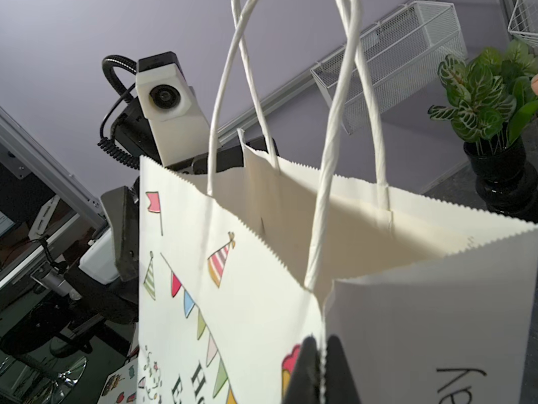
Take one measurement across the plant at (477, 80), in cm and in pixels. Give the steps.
Physical size ≈ 15.6 cm
Edges: (446, 57), (530, 120)
Size in pixels = √((530 - 446)² + (120 - 57)²) = 105 px
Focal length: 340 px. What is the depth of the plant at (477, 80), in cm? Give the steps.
Depth = focal length · physical size / size in pixels = 340 · 15.6 / 105 = 50.5 cm
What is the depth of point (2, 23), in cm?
60.9
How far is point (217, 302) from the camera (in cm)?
15.0
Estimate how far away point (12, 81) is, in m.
0.646
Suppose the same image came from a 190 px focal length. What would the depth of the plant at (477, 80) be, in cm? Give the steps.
Depth = focal length · physical size / size in pixels = 190 · 15.6 / 105 = 28.2 cm
